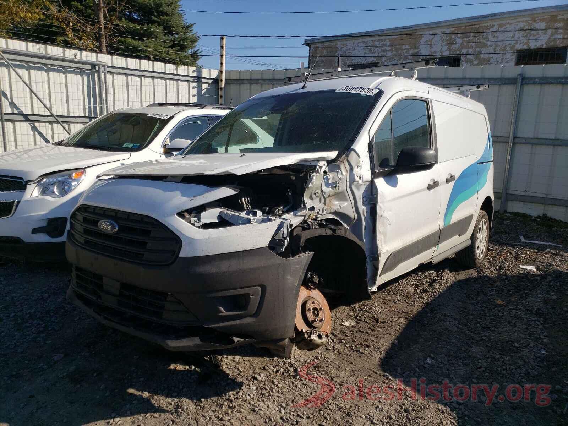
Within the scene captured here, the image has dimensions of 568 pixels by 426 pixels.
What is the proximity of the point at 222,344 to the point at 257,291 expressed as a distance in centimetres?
36

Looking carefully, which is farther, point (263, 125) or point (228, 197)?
point (263, 125)

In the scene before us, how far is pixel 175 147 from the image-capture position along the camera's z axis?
16.3ft

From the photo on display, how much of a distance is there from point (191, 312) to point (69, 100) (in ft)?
28.1

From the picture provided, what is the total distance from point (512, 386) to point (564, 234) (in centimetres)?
566

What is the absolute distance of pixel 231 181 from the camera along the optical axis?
3104mm

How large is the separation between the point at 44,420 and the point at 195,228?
57.1 inches

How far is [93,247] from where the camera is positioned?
2969mm

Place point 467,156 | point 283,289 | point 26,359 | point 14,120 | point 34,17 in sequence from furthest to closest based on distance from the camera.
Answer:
1. point 34,17
2. point 14,120
3. point 467,156
4. point 26,359
5. point 283,289

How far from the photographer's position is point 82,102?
31.9 feet

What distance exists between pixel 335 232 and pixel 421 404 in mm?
1232

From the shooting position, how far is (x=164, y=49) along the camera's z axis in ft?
86.7

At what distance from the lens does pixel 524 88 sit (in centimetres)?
854

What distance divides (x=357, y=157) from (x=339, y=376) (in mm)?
1583

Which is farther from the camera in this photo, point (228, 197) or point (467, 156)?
point (467, 156)

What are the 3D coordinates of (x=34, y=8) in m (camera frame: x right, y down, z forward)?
(-8.13, -6.65, 14.77)

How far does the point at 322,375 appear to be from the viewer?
3.19m

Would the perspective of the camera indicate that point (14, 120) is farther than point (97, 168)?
Yes

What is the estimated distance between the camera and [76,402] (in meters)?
2.82

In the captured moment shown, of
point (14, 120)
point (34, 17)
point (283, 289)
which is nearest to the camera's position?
point (283, 289)

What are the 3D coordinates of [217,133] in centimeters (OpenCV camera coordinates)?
(-64, -77, 439)

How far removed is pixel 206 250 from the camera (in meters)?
2.53

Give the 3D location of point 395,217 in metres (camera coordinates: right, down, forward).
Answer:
(0.90, 0.03, 3.67)
